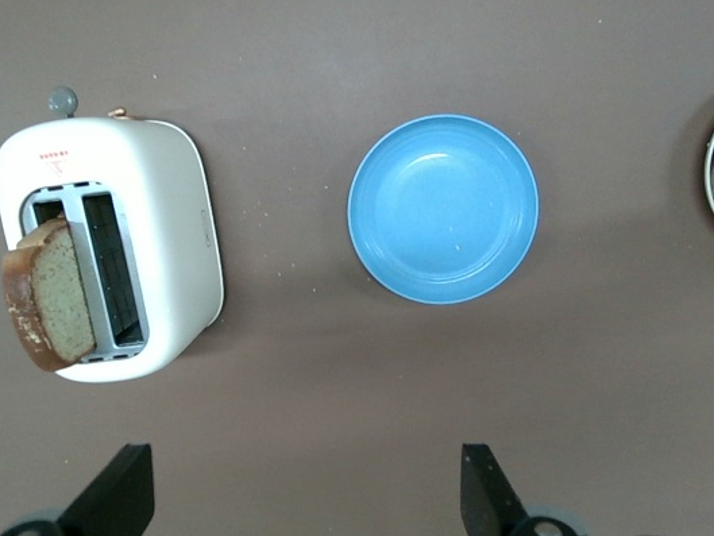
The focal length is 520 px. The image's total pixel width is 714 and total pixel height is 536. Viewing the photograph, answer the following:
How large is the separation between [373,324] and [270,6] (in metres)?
0.358

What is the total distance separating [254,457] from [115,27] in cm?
50.9

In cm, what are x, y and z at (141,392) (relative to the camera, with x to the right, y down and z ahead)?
(-25.9, 14.8, 61.9)

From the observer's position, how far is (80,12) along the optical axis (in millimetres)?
527

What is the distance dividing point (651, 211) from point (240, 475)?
0.564 m

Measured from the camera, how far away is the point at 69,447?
0.635 metres

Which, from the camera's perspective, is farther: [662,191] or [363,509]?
[363,509]

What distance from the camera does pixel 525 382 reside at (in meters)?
0.613

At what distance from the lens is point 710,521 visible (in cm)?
65.0

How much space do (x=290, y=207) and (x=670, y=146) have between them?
0.409m

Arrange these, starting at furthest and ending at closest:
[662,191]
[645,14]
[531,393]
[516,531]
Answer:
1. [531,393]
2. [662,191]
3. [645,14]
4. [516,531]

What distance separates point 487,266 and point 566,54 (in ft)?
0.764

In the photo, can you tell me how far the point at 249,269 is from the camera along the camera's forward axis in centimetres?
58.6

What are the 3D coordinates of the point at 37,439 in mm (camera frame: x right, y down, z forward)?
(-395, 212, 633)

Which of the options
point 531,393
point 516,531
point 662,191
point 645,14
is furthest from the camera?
point 531,393

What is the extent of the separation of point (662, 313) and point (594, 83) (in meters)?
0.267

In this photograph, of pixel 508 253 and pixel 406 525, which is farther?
pixel 406 525

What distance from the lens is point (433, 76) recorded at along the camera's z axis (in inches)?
21.32

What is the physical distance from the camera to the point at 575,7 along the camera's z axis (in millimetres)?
527

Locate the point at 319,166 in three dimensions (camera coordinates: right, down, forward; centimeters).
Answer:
(-4.1, -10.9, 56.2)

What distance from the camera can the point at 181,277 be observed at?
0.453m

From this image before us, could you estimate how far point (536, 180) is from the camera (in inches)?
22.25
